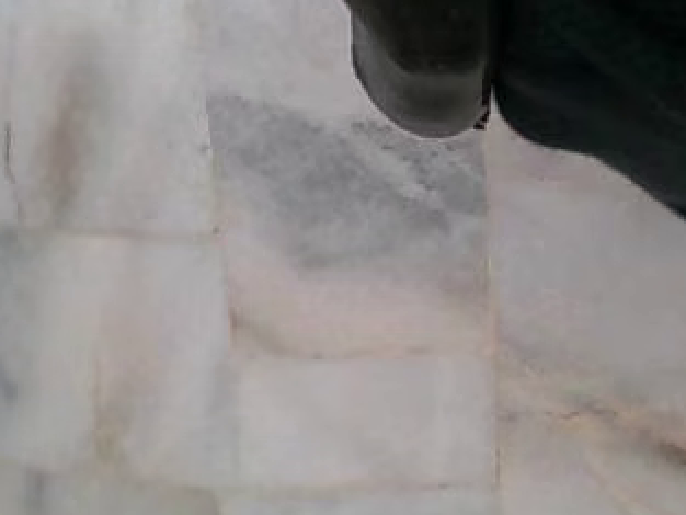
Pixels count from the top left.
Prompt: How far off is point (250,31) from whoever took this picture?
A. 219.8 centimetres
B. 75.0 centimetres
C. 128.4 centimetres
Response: B

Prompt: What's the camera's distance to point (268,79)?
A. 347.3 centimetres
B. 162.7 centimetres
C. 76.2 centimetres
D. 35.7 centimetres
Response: C

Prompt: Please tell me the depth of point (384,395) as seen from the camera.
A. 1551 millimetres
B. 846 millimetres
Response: B

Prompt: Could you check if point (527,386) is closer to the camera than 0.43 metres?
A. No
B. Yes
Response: A

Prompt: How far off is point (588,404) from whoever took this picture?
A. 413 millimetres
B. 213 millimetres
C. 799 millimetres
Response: C

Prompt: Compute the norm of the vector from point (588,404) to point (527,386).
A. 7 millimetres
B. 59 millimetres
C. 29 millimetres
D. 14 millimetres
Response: B

